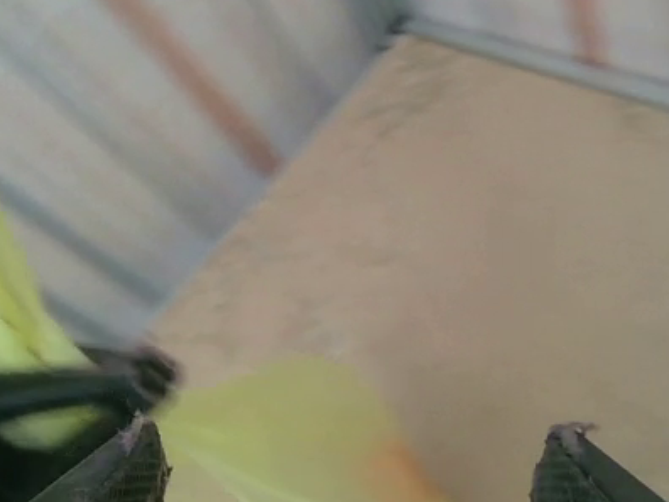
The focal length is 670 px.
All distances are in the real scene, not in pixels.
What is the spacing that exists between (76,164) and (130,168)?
61 millimetres

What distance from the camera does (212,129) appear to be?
2.623 feet

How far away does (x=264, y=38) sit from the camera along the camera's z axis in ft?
2.590

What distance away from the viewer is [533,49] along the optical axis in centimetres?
73.0

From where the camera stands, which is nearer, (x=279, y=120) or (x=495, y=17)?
(x=495, y=17)

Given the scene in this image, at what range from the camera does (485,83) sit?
28.33 inches

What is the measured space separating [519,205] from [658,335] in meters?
0.175

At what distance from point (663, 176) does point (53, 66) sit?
1.911 feet

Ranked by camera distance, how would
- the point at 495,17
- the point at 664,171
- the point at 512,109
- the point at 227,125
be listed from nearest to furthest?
the point at 664,171, the point at 512,109, the point at 495,17, the point at 227,125

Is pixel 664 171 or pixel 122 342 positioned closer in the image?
pixel 664 171

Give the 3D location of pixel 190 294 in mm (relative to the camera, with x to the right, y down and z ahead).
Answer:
(-165, 50, 766)

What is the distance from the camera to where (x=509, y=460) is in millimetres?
507

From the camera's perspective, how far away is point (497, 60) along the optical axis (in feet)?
2.410

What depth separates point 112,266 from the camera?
2.608 feet

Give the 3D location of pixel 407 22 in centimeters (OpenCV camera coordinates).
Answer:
(9.6, -29.8, 85.8)

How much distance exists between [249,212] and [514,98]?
0.327 meters

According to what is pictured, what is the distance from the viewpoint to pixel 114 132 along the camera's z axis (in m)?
0.726

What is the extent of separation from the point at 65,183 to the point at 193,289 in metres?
0.180

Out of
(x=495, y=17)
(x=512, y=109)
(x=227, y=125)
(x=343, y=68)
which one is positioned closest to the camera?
(x=512, y=109)

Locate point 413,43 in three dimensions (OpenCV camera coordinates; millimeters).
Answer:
(97, -257, 814)

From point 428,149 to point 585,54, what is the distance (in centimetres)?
19.1

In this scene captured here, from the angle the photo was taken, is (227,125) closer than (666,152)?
No

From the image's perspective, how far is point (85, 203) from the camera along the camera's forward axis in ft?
2.429
